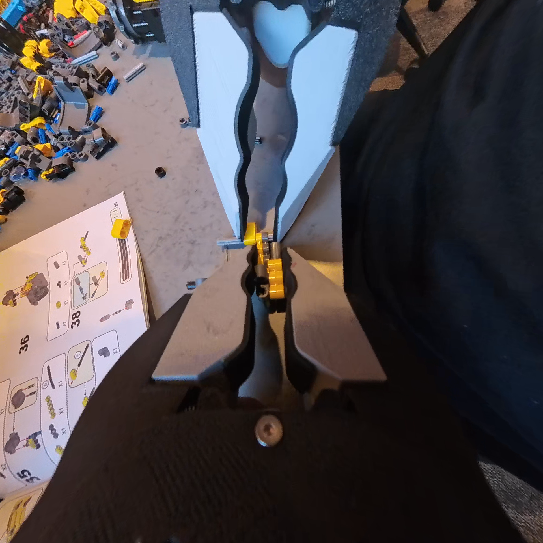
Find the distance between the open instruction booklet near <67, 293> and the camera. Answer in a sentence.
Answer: It's about 17.3 cm away.
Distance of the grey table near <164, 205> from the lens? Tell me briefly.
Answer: Approximately 18.1 cm.
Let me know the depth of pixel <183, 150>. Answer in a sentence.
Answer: It's 19.1 cm away.
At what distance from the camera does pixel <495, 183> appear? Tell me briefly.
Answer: Around 9.3 cm.
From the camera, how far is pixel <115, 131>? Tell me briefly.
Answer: 20.9 cm, roughly.
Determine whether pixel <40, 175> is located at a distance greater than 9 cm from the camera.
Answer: Yes
